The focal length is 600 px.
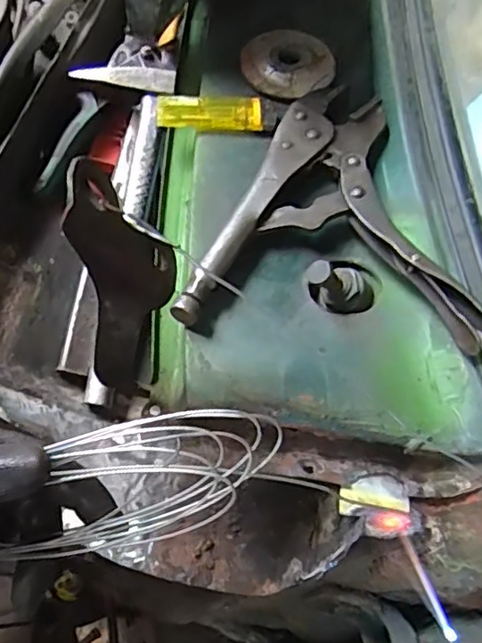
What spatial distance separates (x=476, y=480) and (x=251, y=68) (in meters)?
0.316

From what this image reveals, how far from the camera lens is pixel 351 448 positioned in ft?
1.147

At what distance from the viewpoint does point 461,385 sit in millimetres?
341

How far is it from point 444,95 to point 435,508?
0.854 feet

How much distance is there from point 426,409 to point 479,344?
4.4 cm

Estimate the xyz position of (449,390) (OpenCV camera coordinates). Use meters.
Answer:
(0.115, 0.039, 0.343)

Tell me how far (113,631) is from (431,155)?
1.168 metres

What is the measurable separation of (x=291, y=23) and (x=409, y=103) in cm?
11.7

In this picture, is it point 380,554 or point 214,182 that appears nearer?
point 380,554

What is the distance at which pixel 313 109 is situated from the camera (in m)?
0.429

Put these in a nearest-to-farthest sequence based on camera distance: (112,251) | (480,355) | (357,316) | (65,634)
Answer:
(112,251) < (480,355) < (357,316) < (65,634)

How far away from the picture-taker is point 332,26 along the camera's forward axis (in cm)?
48.3

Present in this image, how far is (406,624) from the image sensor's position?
0.382 metres

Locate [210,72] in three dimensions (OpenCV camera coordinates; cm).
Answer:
(-2.3, -17.8, 45.8)

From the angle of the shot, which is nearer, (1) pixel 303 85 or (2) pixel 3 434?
(2) pixel 3 434

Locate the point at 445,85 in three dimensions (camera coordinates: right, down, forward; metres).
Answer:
(0.130, -0.150, 0.419)

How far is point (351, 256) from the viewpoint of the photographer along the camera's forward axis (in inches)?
15.34

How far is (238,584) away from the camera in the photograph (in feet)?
1.379

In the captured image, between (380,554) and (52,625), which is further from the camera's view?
(52,625)

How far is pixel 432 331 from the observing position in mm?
360

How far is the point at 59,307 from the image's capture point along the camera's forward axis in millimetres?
469

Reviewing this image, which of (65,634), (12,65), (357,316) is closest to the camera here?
(357,316)

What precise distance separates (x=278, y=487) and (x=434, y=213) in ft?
0.694
